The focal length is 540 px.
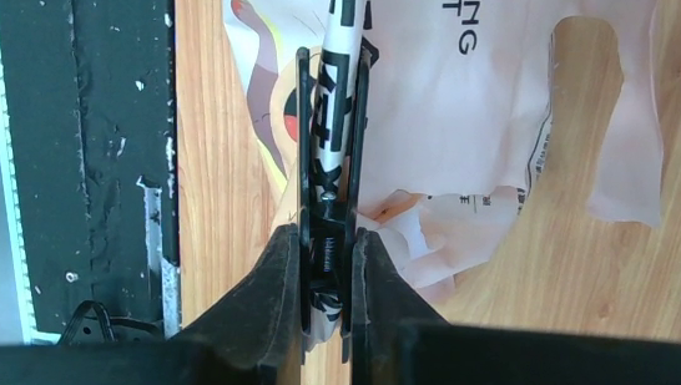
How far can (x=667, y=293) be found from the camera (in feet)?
0.971

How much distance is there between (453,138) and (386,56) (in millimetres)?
38

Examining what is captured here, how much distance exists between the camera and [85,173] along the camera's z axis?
1.131 ft

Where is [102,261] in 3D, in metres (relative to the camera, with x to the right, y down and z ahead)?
(-0.164, 0.047, 0.364)

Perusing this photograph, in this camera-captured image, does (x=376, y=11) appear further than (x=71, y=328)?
No

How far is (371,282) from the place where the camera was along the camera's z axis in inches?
4.10

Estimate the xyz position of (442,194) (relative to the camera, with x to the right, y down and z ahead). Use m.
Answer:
(0.034, 0.001, 0.181)

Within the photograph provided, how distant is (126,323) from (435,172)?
0.939 feet

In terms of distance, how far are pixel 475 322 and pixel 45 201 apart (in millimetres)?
292

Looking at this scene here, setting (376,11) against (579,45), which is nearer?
(376,11)

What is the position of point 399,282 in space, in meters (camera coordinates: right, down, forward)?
(0.011, 0.017, 0.104)

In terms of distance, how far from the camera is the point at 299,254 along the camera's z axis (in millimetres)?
124

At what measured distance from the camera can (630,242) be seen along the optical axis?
29.2 centimetres

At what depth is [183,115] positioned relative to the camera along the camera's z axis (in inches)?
12.66

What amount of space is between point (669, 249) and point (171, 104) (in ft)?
0.956

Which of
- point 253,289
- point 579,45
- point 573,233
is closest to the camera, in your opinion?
point 253,289

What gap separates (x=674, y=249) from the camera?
0.288 meters

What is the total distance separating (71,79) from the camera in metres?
0.324

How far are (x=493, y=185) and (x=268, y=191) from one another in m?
0.166

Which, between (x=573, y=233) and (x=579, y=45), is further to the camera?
(x=573, y=233)

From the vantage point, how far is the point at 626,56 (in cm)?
25.8

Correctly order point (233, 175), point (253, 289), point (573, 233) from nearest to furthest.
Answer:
point (253, 289) < point (573, 233) < point (233, 175)

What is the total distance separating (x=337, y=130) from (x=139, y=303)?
29.0 cm
